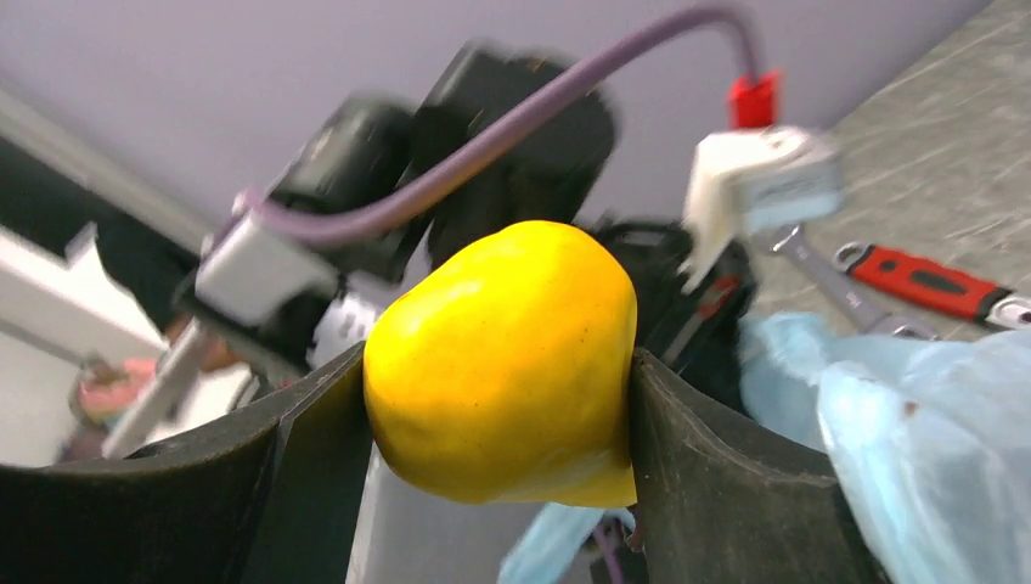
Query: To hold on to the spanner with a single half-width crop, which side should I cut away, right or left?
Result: Left.
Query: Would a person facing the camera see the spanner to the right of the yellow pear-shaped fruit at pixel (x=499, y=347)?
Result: No.
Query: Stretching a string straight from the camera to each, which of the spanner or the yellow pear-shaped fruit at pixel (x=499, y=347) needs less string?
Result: The yellow pear-shaped fruit.
